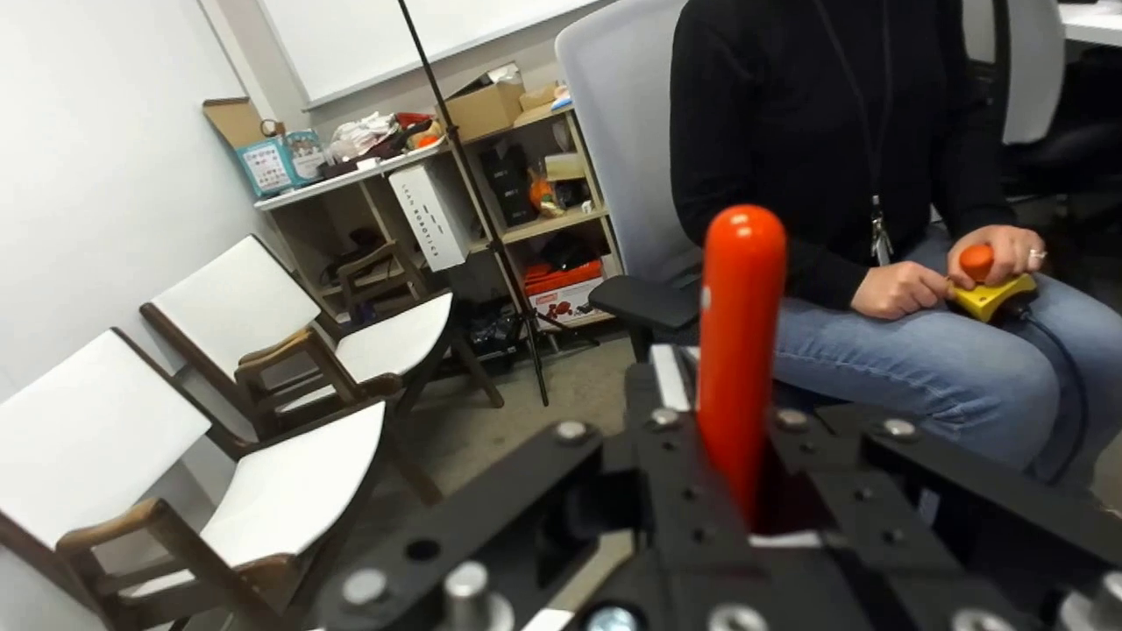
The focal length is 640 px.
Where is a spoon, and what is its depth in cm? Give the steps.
Position in the image: (741, 351)
Endpoints: (698, 361), (772, 367)
Size in pixels = √((772 - 698)² + (367 - 361)²) = 74 px
Physical size ≈ 1.3 cm
Depth = focal length · physical size / size in pixels = 640 · 1.3 / 74 = 11.2 cm
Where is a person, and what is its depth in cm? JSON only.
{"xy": [806, 131], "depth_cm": 93.2}
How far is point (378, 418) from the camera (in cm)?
146.9
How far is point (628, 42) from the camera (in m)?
1.164
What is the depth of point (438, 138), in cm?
202.8
